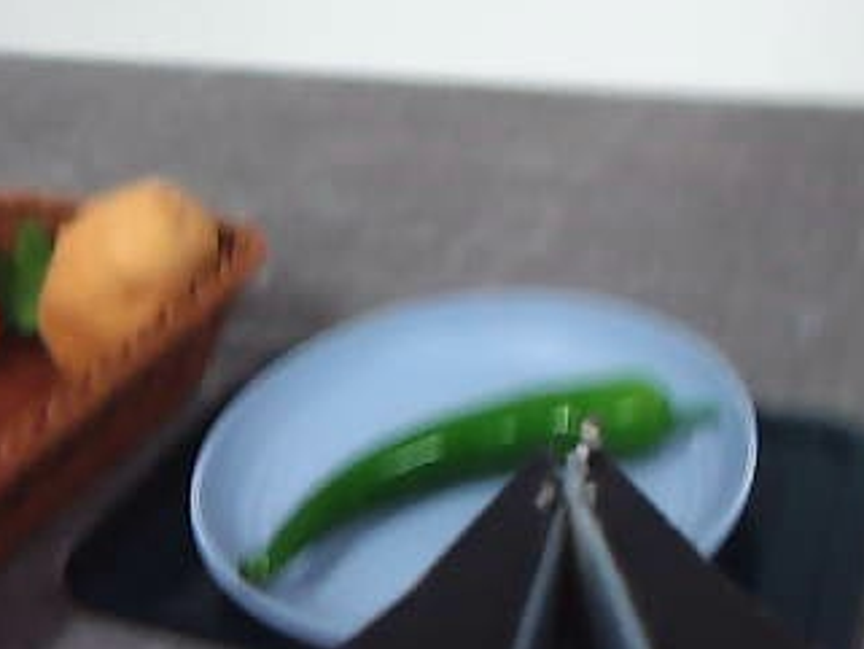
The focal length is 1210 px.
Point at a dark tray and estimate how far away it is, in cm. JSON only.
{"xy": [800, 548], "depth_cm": 41.3}
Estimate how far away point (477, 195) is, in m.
0.683
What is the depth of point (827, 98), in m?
0.766
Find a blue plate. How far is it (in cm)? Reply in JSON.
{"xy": [405, 364], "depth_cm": 49.8}
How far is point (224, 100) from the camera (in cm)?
84.8
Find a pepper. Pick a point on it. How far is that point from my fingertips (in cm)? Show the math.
Where the fingertips would meet: at (577, 538), depth ≈ 12.3 cm
Pepper: at (483, 440), depth ≈ 43.2 cm
Ahead = object depth - fingertip depth = 43.2 - 12.3 = 30.9 cm
Right of the fingertips ≈ -3.1 cm
Down from the fingertips ≈ 4.0 cm
Distance = sqrt(ahead^2 + right^2 + down^2) = sqrt(30.9^2 + (-3.1)^2 + 4.0^2) = 31.3 cm
